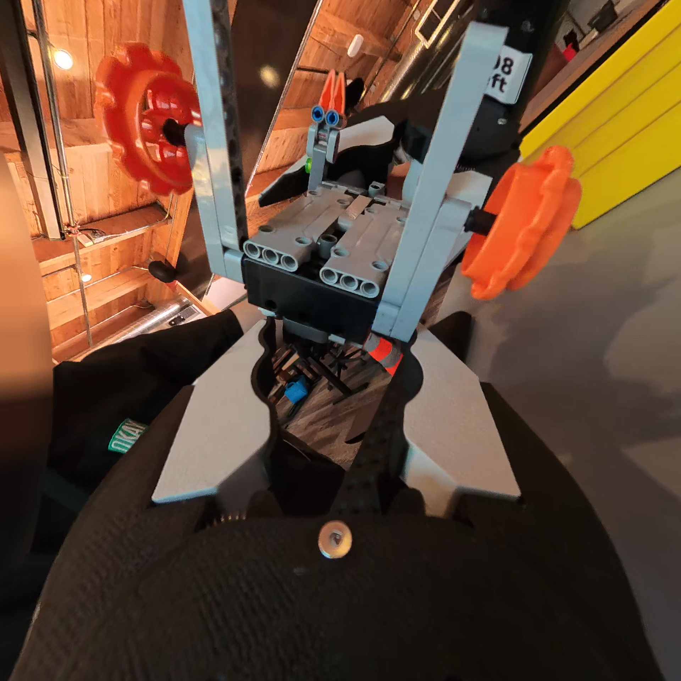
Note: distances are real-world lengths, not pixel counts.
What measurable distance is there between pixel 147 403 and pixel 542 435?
0.38 meters

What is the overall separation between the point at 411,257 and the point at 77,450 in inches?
13.99

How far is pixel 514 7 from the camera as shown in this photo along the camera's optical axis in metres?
0.14

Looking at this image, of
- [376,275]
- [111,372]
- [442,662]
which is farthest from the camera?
[111,372]

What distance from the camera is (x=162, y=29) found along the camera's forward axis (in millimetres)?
2451

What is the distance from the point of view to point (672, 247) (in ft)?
0.66

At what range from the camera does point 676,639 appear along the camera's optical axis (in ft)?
0.28

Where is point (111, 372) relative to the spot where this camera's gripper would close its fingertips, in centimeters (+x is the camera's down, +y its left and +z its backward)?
(5.2, 27.3, -19.0)

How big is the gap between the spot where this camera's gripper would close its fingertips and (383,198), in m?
0.07

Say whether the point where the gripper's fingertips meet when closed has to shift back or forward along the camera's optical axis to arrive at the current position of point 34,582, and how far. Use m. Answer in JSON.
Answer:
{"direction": "forward", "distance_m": 0.050}

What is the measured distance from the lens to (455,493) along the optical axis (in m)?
0.06

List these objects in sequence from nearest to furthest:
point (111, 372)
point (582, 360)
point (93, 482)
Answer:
point (582, 360), point (93, 482), point (111, 372)

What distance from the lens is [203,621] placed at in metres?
0.04

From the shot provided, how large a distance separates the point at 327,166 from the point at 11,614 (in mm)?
358

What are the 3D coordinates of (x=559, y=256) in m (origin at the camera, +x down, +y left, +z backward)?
(-0.090, -0.237, -0.309)

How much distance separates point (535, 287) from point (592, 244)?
0.06 metres

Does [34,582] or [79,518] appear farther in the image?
[34,582]

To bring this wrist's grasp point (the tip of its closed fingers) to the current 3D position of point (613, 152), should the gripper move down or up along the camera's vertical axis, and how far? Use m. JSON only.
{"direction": "up", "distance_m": 0.164}

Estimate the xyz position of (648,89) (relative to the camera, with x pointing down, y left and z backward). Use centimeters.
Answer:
(-20.9, -25.7, -23.8)

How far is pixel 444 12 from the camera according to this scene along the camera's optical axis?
4505 millimetres

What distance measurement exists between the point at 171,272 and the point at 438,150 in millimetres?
5312

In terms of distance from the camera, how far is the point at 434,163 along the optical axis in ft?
0.25

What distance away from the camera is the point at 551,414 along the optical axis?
6.94 inches

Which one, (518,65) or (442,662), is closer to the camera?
(442,662)

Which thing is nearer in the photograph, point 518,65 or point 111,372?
point 518,65

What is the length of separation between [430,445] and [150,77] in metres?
0.13

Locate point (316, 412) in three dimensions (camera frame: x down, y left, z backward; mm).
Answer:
(873, 285, -3454)
